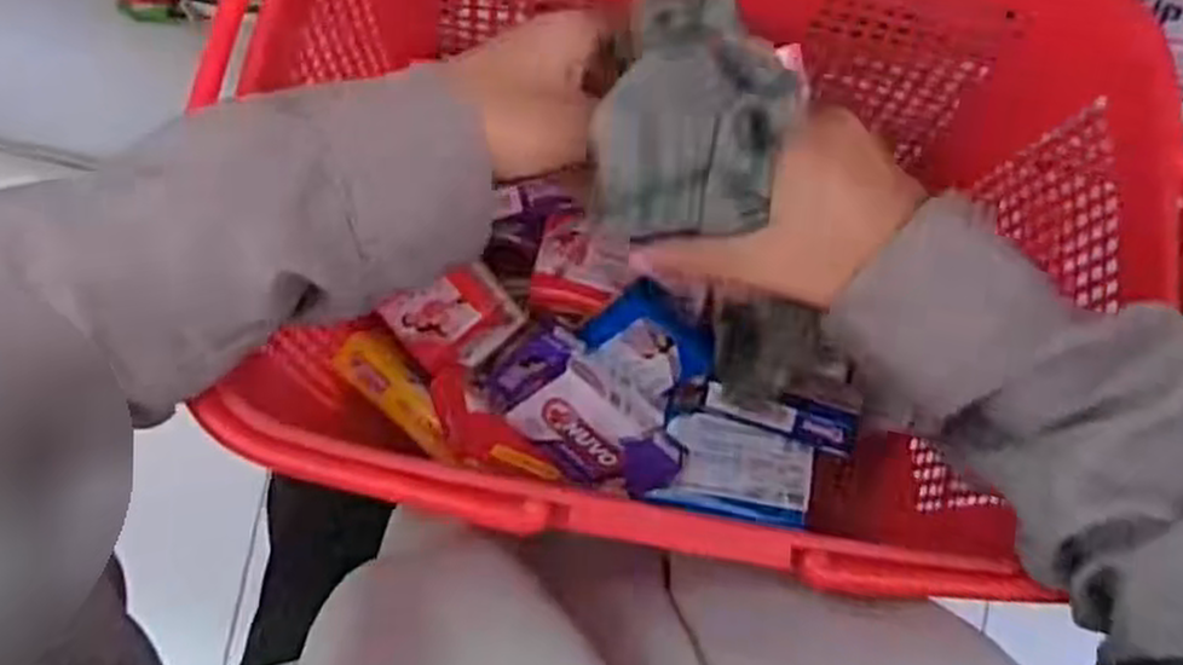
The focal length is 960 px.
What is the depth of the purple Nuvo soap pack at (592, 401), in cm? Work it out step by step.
Edges: (503, 350), (665, 486)
True size ≈ 10.5 cm
Size in the image = √((665 - 503)² + (486 - 350)²) = 212 px
Depth = focal length × true size / size in the image = 960 × 10.5 / 212 = 47.5 cm
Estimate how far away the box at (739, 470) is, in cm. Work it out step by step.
Edges: (646, 493), (805, 525)
True size ≈ 8.7 cm
Size in the image = √((805 - 646)² + (525 - 493)²) = 162 px
Depth = focal length × true size / size in the image = 960 × 8.7 / 162 = 51.6 cm
